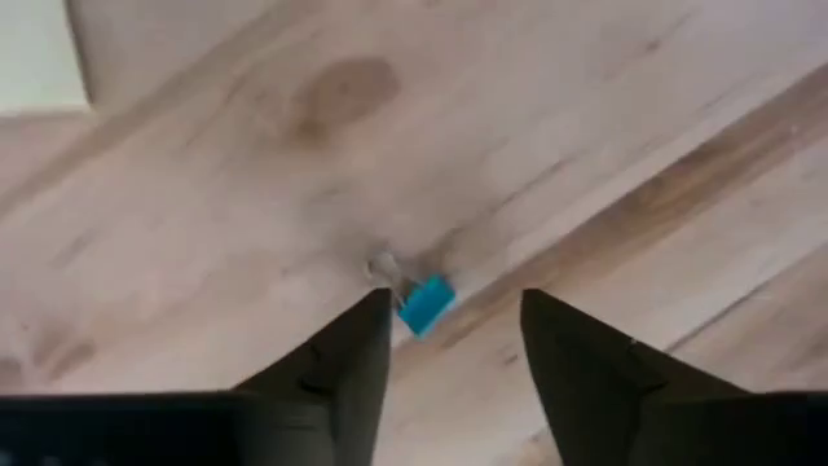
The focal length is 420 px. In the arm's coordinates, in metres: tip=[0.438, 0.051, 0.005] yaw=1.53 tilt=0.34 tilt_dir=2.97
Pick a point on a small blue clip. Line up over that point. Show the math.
Small blue clip: at (424, 304)
Where the gripper would land: (459, 301)
Gap right in the image ≈ -0.010 m
Gap up in the image ≈ 0.001 m
Image right, in the arm's axes = (cos(yaw), sin(yaw)) = (cos(1.53), sin(1.53)) = (0.041, 0.999)
Image up, in the arm's axes = (-sin(yaw), cos(yaw)) = (-0.999, 0.041)
Move = gap right × image right + gap up × image up = -0.010 × (0.041, 0.999) + 0.001 × (-0.999, 0.041) = (-0.001, -0.010) m
Target = tip + move = (0.438, 0.051) + (-0.001, -0.010) = (0.437, 0.041) m
Length of the move = √((-0.001)² + (-0.010)²) = 0.010 m
Lined up to begin with (within 0.02 m)? 0.010 < 0.02, so yes
